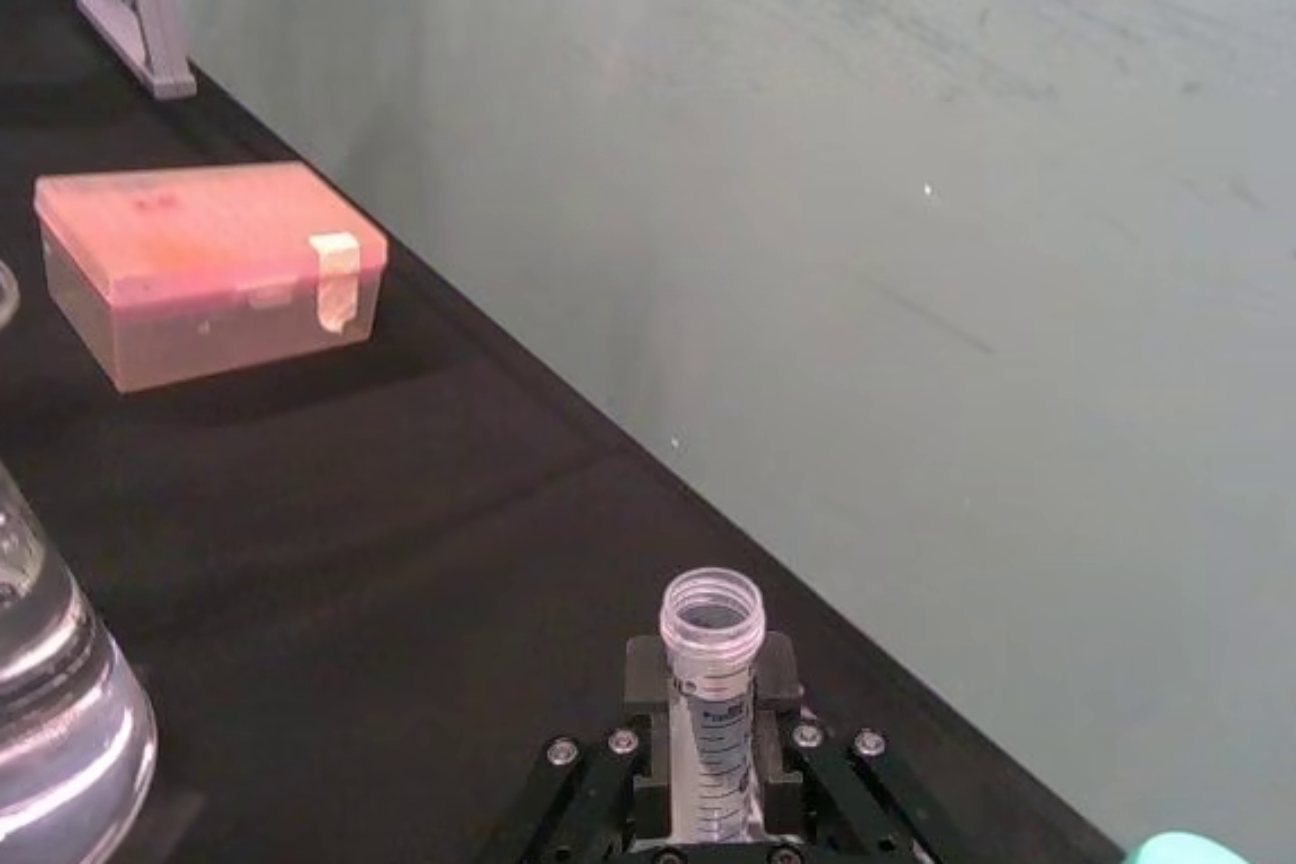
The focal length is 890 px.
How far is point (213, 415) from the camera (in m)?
0.354
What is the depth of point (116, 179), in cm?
37.0
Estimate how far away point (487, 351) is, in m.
0.444
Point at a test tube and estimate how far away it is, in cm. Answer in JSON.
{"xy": [713, 625], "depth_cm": 15.0}
